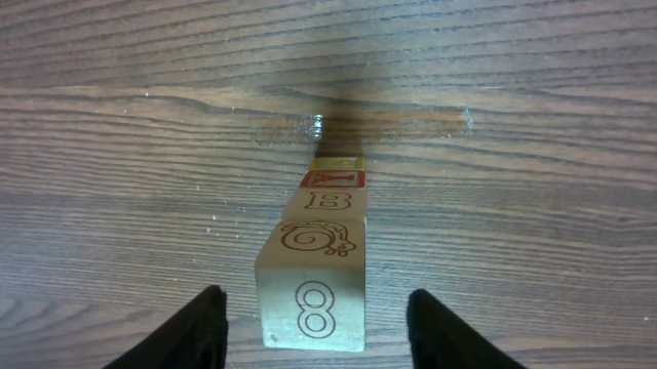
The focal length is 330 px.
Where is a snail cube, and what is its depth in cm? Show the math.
Pixel: (311, 256)
Endpoints: (310, 348), (311, 220)
Span in pixels = sqrt((311 - 310)**2 + (348 - 220)**2) = 128 px
Actual span ~ 3.9 cm
Depth = focal length * actual span / span in pixels = 330 * 3.9 / 128 = 10.1 cm
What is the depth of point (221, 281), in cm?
24.0
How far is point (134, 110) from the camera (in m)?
0.209
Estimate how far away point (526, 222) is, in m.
0.202
